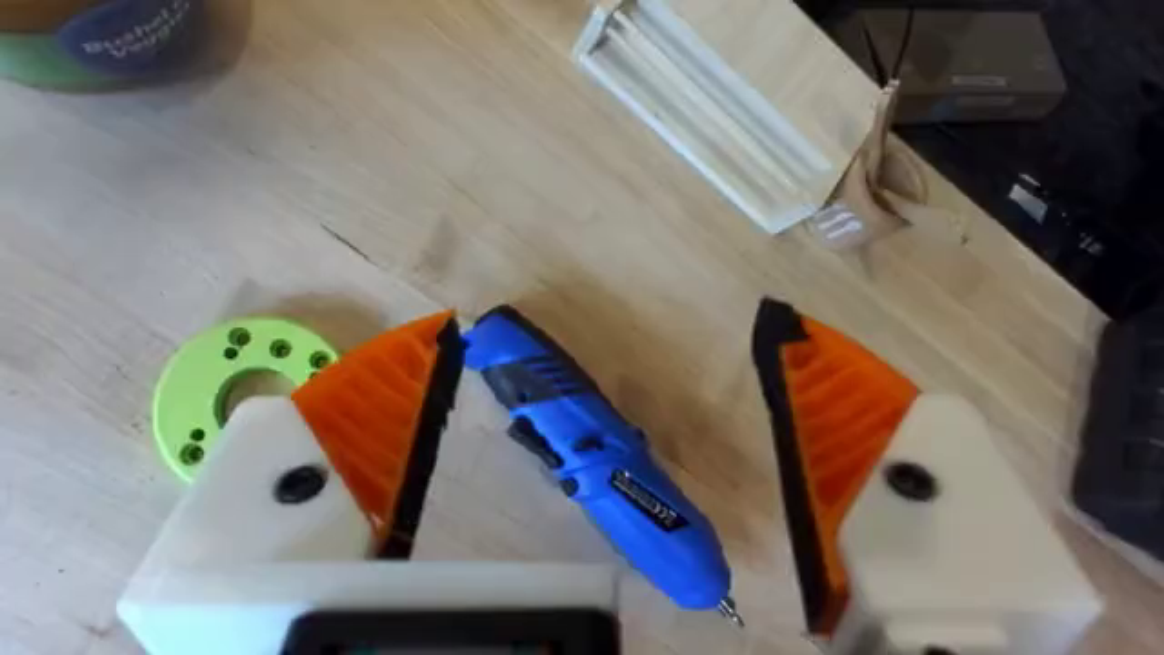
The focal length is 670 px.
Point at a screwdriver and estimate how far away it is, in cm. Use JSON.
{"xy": [592, 457], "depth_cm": 31.7}
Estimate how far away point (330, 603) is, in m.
0.095
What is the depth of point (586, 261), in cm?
42.7
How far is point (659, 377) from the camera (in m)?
0.423
